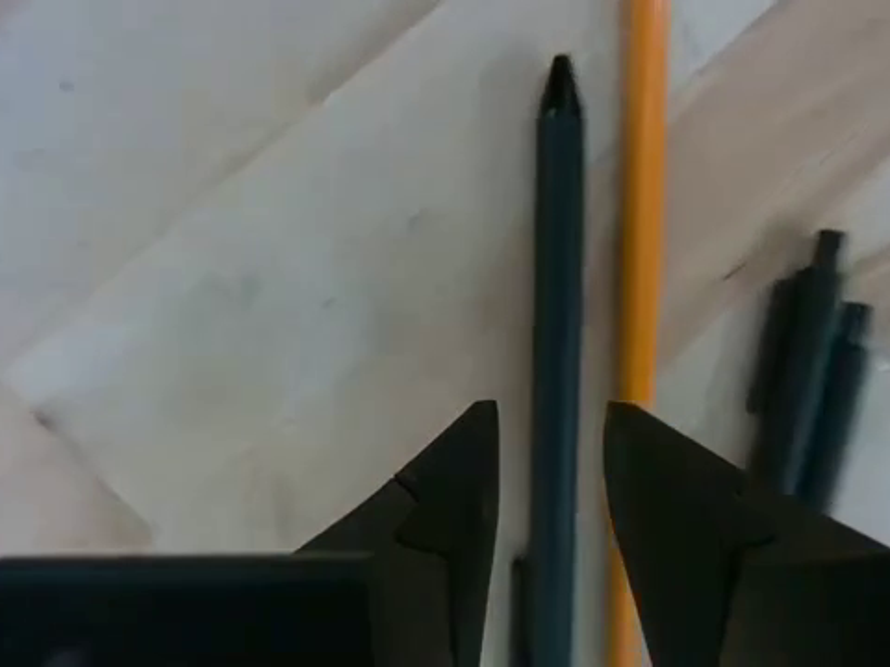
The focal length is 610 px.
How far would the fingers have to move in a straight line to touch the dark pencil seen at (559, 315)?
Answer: Approximately 2.4 centimeters
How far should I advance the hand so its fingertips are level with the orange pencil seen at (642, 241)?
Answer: Approximately 2.6 centimeters
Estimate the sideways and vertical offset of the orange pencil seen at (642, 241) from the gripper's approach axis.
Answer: Right: 1.8 centimeters and up: 2.9 centimeters
